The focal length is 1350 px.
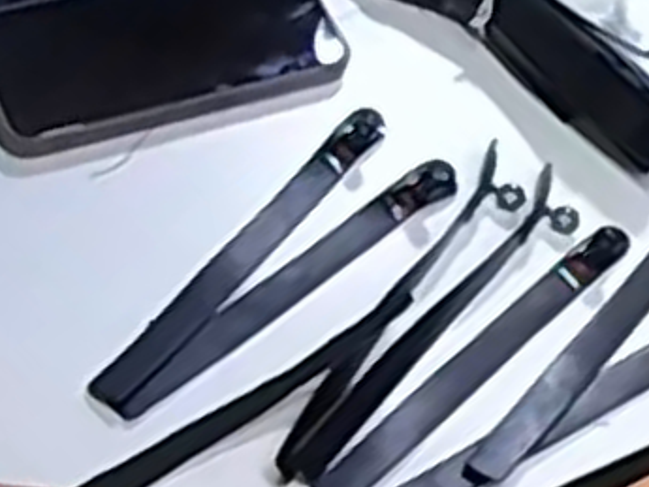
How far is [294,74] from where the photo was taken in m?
0.59

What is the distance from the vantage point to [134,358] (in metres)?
0.50

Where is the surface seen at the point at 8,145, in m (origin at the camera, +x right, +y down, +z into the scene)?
(-0.128, -0.039, 0.543)

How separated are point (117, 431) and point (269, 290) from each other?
3.43 inches

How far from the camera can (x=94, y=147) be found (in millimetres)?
554

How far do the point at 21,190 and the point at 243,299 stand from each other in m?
0.10

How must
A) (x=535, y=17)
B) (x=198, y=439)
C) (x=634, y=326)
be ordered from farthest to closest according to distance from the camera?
(x=535, y=17)
(x=634, y=326)
(x=198, y=439)

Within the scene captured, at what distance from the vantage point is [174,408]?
49.5 cm

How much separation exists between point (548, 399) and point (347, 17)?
0.20 m

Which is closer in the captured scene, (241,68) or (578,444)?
(578,444)

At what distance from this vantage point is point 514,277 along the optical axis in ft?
1.81

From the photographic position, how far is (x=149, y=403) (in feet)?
1.63

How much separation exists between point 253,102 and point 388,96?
6.0 centimetres

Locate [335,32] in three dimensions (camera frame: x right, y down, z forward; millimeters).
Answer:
(5, -94, 605)

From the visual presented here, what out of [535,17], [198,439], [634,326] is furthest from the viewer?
[535,17]

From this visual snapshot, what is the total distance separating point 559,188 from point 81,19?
22.1 cm

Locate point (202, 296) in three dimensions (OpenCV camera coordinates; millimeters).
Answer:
(-48, 21, 527)

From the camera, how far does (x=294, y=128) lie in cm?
58.1

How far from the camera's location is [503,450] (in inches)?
19.91

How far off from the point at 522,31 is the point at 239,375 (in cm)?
21.2

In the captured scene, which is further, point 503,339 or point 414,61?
point 414,61

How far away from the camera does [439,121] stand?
0.59m
